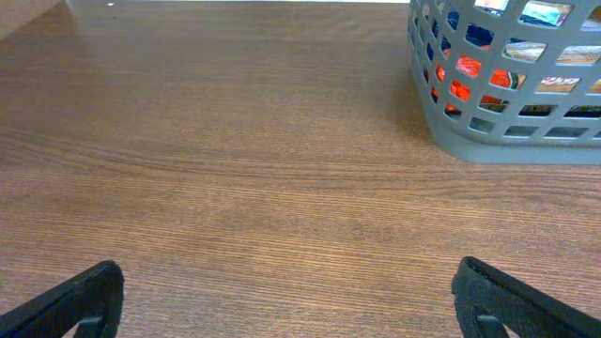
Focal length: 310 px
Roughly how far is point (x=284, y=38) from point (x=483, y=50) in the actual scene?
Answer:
31.9 centimeters
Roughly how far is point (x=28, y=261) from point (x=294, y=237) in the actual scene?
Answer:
20.8 centimeters
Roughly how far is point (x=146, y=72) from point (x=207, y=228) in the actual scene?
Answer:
27.4 centimeters
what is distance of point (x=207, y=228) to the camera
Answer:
25.0 centimeters
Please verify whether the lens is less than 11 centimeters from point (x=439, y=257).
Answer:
Nope
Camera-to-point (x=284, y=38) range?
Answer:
45.7 centimeters
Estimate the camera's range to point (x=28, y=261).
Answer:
23.6 centimeters
